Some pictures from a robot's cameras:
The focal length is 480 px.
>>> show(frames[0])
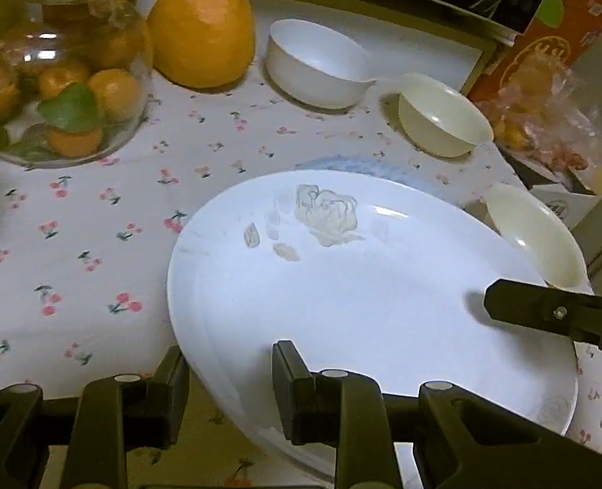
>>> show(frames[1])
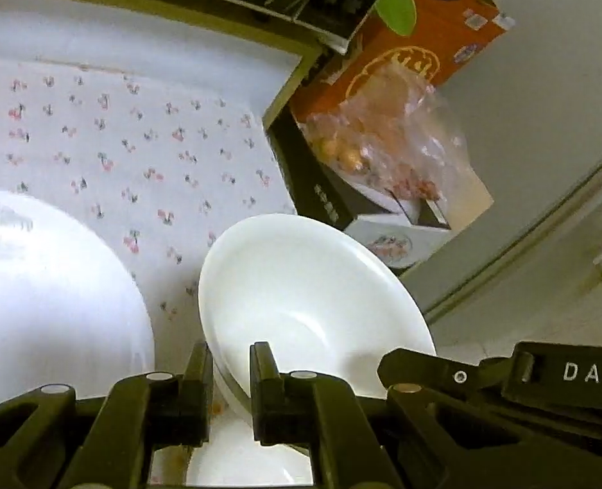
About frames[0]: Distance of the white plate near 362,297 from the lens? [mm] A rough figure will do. 200
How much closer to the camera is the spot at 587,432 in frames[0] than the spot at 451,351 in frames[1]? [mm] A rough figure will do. 706
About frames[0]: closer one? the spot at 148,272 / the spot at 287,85 spot at 148,272
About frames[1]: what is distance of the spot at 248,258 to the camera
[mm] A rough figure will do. 206
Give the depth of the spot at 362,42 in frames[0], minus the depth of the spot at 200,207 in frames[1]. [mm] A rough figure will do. 144
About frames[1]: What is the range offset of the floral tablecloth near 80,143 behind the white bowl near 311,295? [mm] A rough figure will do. 123
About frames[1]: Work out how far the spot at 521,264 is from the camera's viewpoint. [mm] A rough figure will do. 744
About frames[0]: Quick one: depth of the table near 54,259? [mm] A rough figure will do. 239
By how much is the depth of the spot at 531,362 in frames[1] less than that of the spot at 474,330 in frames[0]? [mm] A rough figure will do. 55
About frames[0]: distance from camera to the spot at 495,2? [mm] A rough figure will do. 471
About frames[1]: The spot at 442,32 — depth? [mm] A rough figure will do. 646
